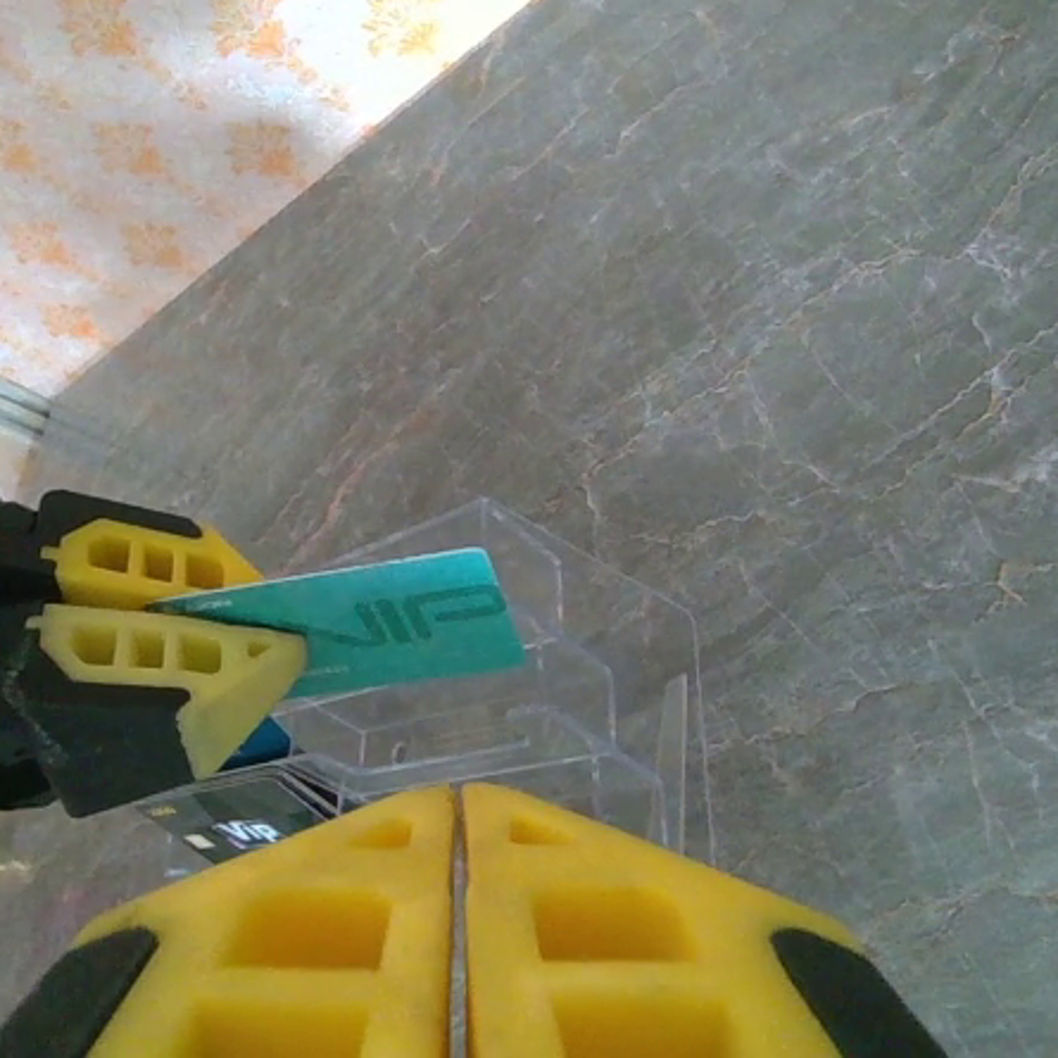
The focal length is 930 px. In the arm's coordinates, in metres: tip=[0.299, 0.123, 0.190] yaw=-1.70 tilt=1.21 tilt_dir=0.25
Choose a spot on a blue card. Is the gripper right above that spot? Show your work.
Blue card: pixel (405, 619)
Spot straight below the gripper: (1037, 975)
Error right in the picture ≈ -0.090 m
Error up in the picture ≈ 0.078 m
Picture right, in the arm's axes = (cos(yaw), sin(yaw)) = (cos(-1.70), sin(-1.70)) = (-0.129, -0.992)
Picture up, in the arm's axes = (-sin(yaw), cos(yaw)) = (0.992, -0.129)
Move = error right * picture right + error up * picture up = -0.090 * (-0.129, -0.992) + 0.078 * (0.992, -0.129) = (0.089, 0.079) m
New position = tip + move = (0.299, 0.123) + (0.089, 0.079) = (0.388, 0.202) m
Length of the move = sqrt(0.089^2 + 0.079^2) = 0.119 m
Lined up (within 0.02 m)? 0.119 >= 0.02, so no
